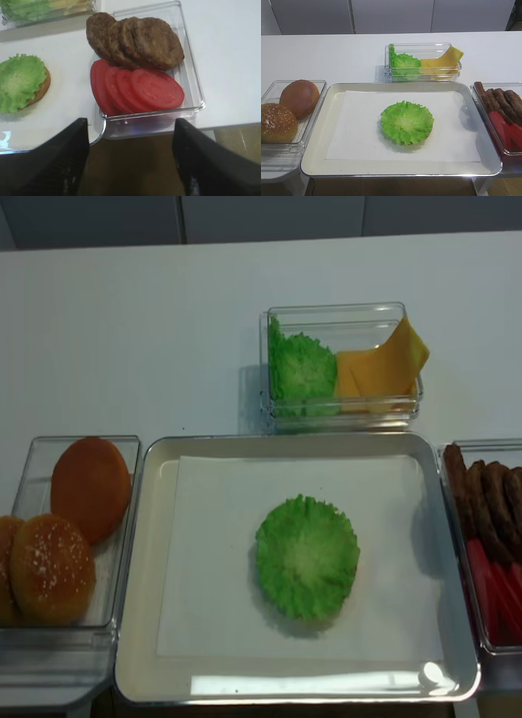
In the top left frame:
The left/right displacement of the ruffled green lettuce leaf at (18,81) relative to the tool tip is 19.2 cm to the left.
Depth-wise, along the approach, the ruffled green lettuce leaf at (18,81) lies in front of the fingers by 22.2 cm.
